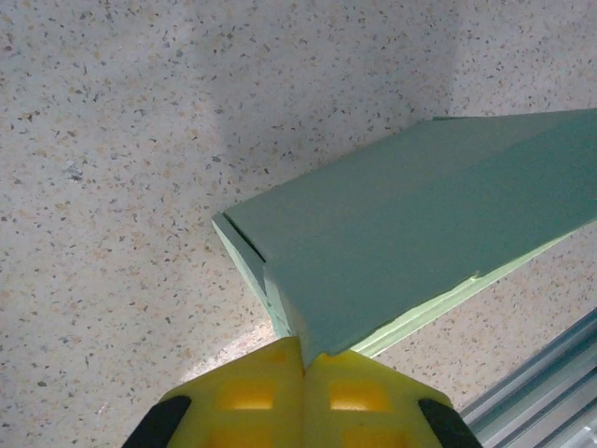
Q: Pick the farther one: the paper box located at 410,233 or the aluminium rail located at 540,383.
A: The aluminium rail.
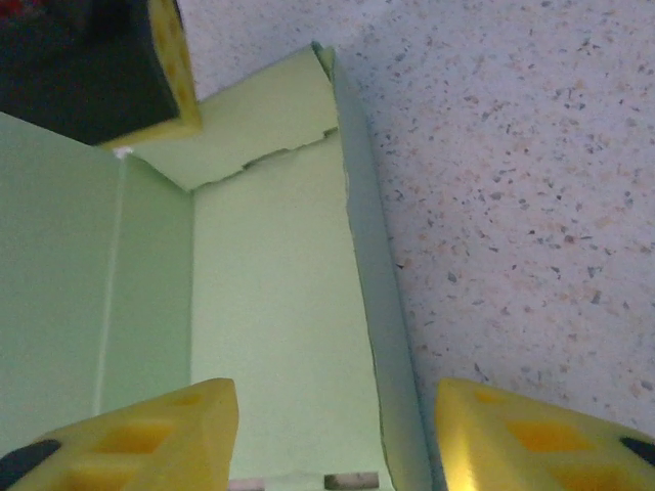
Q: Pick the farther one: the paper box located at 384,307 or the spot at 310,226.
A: The spot at 310,226.
